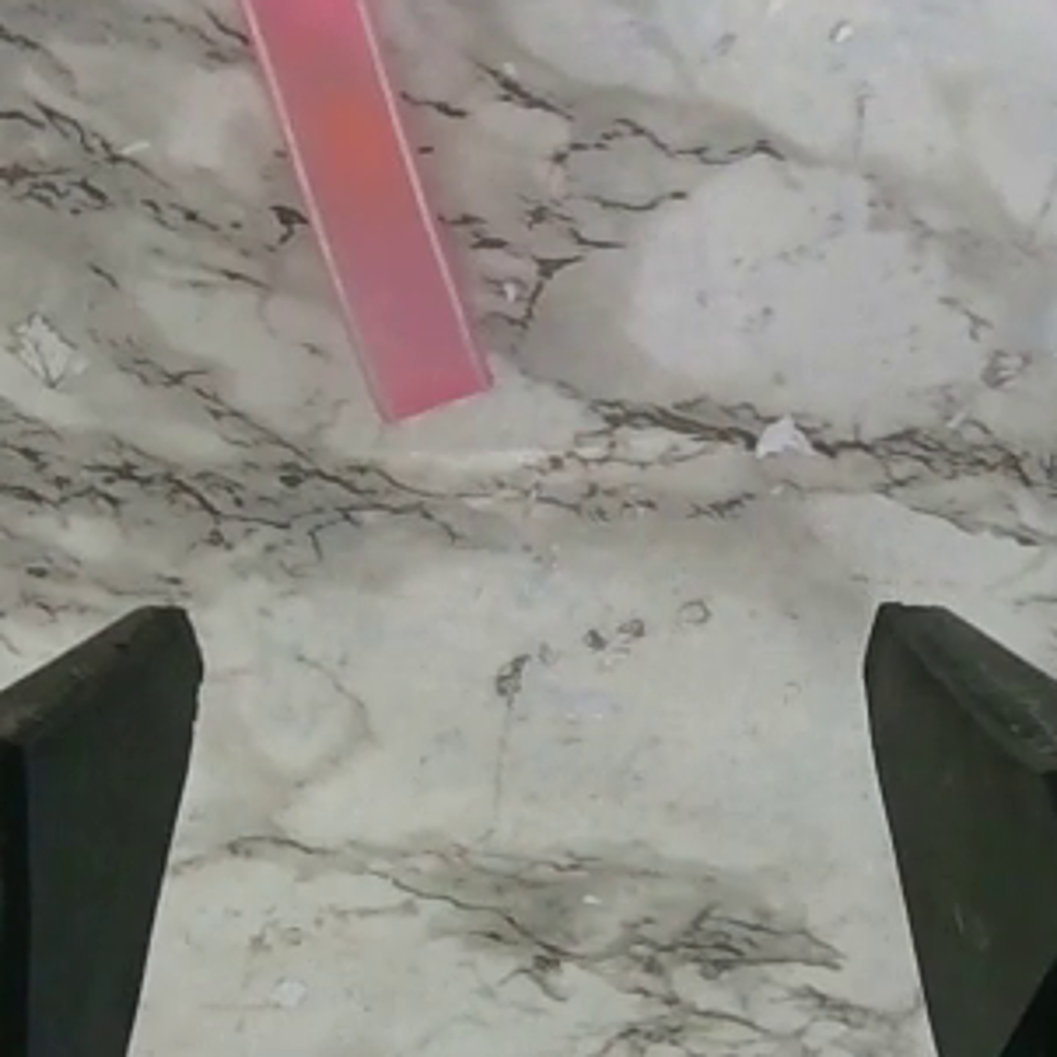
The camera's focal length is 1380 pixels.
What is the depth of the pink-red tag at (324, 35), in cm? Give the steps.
Real size ≈ 1.7 cm
Edge pixels: (260, 57), (369, 21)
Size in the image = √((369 − 260)² + (57 − 21)²) = 115 px
Distance from the camera = focal length × real size / size in the image = 1380 × 1.7 / 115 = 20.4 cm
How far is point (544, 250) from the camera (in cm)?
22.3
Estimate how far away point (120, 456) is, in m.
0.223
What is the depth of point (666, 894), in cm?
28.6
